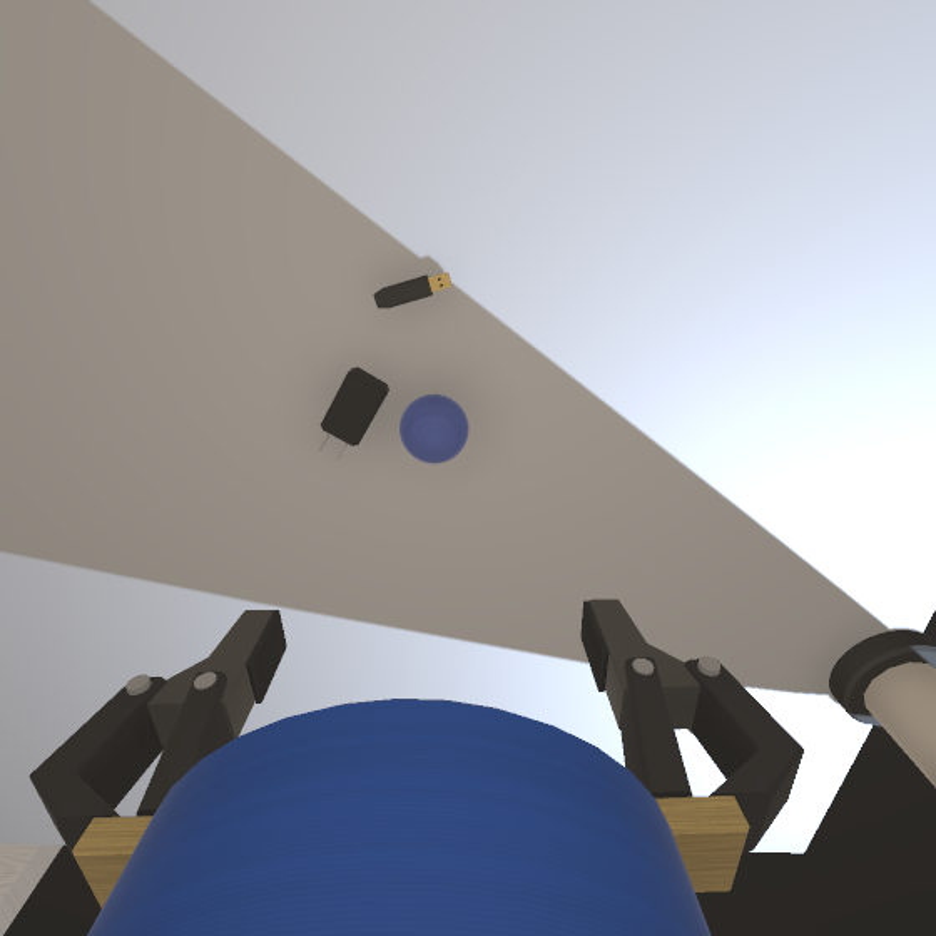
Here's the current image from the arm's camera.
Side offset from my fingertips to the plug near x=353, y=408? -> 5.6 centimeters to the left to line up with the plug near x=353, y=408.
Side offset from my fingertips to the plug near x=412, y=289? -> 1.8 centimeters to the left to line up with the plug near x=412, y=289.
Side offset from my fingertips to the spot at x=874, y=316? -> 26.2 centimeters to the right to line up with the spot at x=874, y=316.
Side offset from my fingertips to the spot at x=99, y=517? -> 24.7 centimeters to the left to line up with the spot at x=99, y=517.
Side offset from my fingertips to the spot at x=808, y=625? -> 28.9 centimeters to the right to line up with the spot at x=808, y=625.
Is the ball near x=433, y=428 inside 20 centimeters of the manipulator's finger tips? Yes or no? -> yes
